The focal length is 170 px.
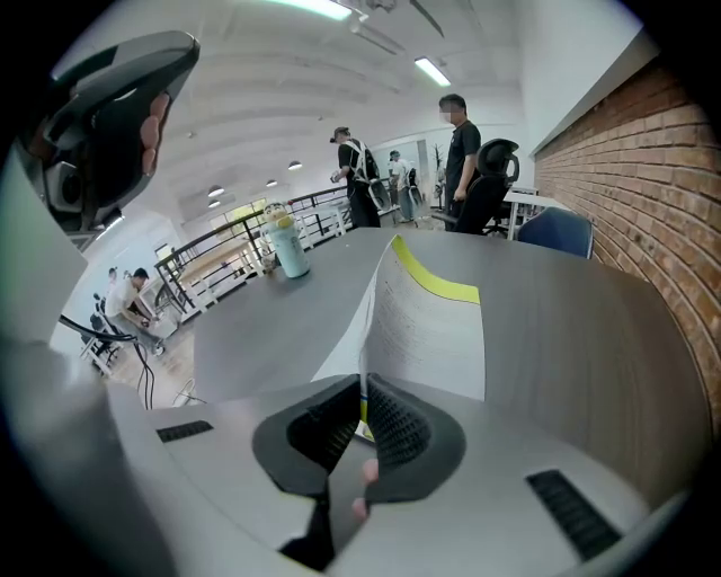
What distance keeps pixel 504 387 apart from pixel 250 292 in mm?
629

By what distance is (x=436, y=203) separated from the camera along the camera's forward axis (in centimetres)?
485.6

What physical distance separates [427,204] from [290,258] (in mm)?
5894

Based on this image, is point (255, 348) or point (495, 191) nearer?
point (255, 348)

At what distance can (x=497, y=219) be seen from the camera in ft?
7.370

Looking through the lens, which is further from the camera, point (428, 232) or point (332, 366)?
point (428, 232)

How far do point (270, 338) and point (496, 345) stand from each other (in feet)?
1.192

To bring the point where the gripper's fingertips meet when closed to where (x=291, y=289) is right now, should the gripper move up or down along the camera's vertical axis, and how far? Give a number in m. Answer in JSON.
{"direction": "up", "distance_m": 0.062}

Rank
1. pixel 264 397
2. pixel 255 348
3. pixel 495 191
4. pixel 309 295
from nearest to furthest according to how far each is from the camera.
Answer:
pixel 264 397
pixel 255 348
pixel 309 295
pixel 495 191

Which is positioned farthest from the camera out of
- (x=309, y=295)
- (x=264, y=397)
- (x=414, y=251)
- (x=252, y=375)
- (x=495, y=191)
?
(x=495, y=191)

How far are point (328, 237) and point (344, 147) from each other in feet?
7.782

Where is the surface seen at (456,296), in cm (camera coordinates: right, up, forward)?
(15.7, -0.8, 27.3)

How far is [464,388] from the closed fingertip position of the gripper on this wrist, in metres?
0.136

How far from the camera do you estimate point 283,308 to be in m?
0.368

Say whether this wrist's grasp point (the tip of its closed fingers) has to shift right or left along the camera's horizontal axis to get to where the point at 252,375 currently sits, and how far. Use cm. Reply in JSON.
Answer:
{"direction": "left", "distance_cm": 16.7}

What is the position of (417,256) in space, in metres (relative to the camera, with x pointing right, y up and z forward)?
(0.143, 0.099, 0.451)

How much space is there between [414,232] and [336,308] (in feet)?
1.543

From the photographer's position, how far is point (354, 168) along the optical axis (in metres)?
1.947

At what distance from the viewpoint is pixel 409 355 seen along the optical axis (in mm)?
173

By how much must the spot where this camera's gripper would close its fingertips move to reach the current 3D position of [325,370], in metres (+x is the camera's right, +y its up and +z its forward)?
(-0.044, -0.047, 0.099)

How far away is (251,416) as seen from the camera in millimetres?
167

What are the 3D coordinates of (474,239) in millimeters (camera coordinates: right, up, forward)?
(358, 173, 489)

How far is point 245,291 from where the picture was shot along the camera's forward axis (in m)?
0.501

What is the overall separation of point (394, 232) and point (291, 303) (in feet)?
1.630

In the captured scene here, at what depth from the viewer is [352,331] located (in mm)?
254

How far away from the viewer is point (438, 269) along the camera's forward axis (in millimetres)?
373

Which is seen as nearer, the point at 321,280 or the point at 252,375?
the point at 252,375
